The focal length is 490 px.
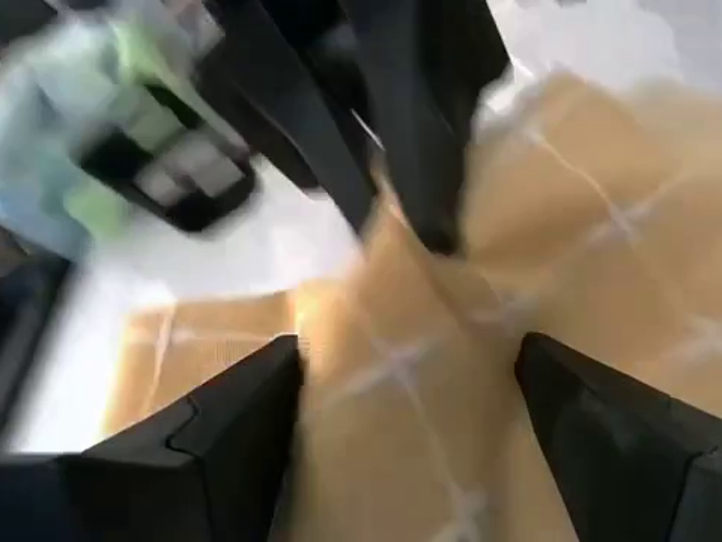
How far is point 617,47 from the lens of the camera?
0.820 ft

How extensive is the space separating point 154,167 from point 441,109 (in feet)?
0.364

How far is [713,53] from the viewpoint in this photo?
0.212 meters

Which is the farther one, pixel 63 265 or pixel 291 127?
pixel 63 265

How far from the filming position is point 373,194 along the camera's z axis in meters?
0.102

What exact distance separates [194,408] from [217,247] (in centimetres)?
31.5

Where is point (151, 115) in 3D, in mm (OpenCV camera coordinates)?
(-68, -51, 161)

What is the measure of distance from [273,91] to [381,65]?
1.20 inches

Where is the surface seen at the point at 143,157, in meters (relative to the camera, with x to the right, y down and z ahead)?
(-0.073, -0.038, 0.166)

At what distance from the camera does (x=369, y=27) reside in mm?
104

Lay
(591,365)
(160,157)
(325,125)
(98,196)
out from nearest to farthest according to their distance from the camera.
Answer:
(591,365) → (325,125) → (160,157) → (98,196)

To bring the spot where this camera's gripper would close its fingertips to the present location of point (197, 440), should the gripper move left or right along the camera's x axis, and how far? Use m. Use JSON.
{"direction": "left", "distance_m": 0.034}

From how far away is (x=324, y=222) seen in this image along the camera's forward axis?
0.311m

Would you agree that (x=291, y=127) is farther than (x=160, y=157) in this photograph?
No

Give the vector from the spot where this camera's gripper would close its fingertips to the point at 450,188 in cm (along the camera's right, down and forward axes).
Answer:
(0.5, -3.7, -1.3)

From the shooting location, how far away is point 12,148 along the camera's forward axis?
41.7 cm

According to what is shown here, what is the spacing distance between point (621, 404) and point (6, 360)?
1.706ft

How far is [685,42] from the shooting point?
0.738 feet

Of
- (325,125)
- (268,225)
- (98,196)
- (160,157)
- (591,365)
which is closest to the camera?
(591,365)

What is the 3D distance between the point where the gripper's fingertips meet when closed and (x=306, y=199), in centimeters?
24.6

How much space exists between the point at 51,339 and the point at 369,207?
45.6 centimetres

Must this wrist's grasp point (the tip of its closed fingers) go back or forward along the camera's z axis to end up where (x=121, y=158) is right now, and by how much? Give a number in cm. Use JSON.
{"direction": "forward", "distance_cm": 5.6}

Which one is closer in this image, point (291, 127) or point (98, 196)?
point (291, 127)

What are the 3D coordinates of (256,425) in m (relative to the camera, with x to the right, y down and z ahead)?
(-0.016, 0.024, 0.075)

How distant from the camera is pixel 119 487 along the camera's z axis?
0.135 feet

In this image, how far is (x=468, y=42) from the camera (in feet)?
0.403
